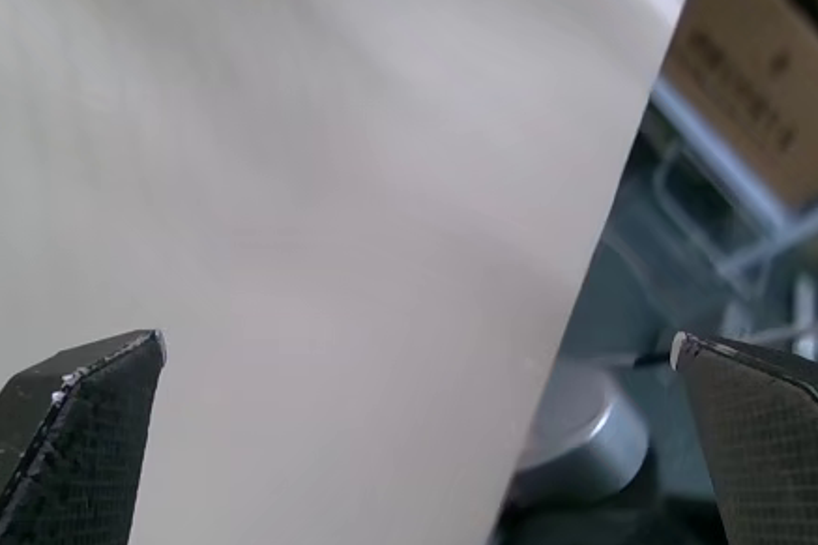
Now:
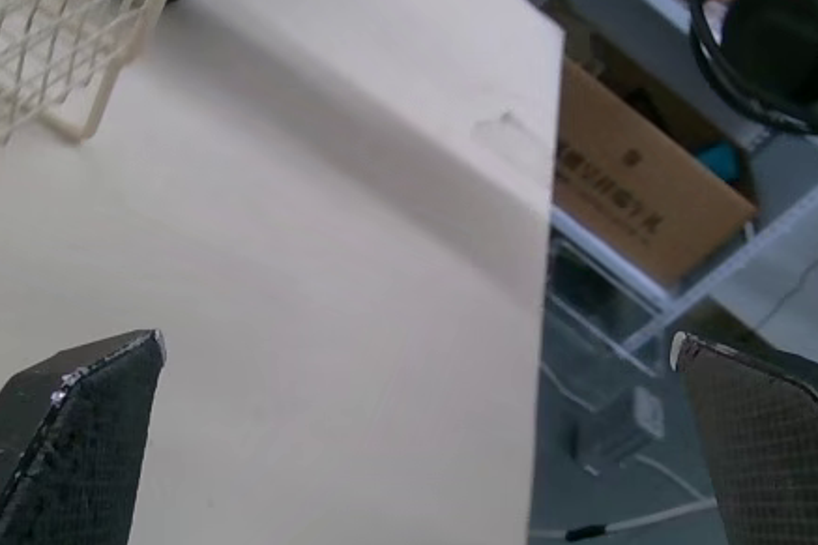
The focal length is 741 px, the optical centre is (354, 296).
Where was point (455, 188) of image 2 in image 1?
out of view
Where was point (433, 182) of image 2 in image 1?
out of view
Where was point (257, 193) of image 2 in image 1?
out of view
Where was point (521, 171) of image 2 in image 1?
out of view
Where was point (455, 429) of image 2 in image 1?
[545, 154]
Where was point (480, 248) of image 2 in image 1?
[600, 27]
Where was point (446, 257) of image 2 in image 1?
[565, 23]
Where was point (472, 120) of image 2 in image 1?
out of view
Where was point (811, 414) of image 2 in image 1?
on the gripper
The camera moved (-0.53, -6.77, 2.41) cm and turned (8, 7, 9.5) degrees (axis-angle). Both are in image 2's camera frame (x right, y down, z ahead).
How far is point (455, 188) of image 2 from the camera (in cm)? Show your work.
Match in image 1: out of view, so can't triangulate
Depth: about 37.1 cm
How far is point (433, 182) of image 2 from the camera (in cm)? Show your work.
Match in image 1: out of view, so can't triangulate
Depth: about 36.3 cm
